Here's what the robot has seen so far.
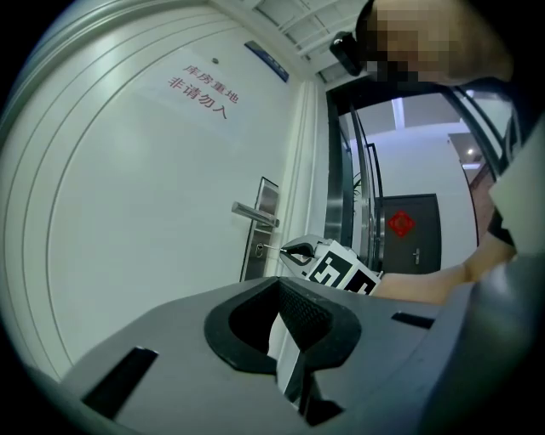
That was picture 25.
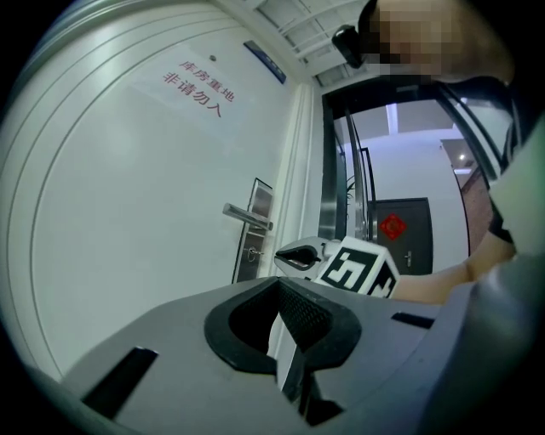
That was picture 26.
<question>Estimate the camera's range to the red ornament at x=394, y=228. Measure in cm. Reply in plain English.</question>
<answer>In this image, the depth of the red ornament at x=394, y=228 is roughly 252.8 cm.</answer>
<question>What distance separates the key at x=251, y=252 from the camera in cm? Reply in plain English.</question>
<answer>In camera coordinates, the key at x=251, y=252 has a depth of 31.9 cm.</answer>
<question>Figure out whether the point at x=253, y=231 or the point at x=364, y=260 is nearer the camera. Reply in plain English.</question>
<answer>Checking the point at x=364, y=260 against the point at x=253, y=231, the one with less depth is the point at x=364, y=260.</answer>
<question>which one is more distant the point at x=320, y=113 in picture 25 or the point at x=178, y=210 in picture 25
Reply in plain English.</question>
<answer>Of the point at x=320, y=113 in picture 25 and the point at x=178, y=210 in picture 25, the one farther from the camera is the point at x=320, y=113 in picture 25.</answer>
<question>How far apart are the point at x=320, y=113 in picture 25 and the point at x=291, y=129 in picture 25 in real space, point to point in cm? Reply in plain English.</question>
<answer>From the point at x=320, y=113 in picture 25 to the point at x=291, y=129 in picture 25 it is 45.7 cm.</answer>
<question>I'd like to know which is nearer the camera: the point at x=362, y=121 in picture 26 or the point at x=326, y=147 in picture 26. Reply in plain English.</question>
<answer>When the point at x=362, y=121 in picture 26 and the point at x=326, y=147 in picture 26 are compared by distance to the camera, the closer is the point at x=326, y=147 in picture 26.</answer>
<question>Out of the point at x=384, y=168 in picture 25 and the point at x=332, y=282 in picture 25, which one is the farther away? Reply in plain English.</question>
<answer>Between the point at x=384, y=168 in picture 25 and the point at x=332, y=282 in picture 25, the one lying at greater depth is the point at x=384, y=168 in picture 25.</answer>
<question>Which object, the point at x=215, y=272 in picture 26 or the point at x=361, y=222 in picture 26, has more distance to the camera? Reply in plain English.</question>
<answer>Between the point at x=215, y=272 in picture 26 and the point at x=361, y=222 in picture 26, the object deeper in the scene is the point at x=361, y=222 in picture 26.</answer>
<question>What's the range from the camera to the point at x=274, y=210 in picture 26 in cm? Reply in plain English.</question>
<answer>The point at x=274, y=210 in picture 26 lies at roughly 38.5 cm from the camera.</answer>
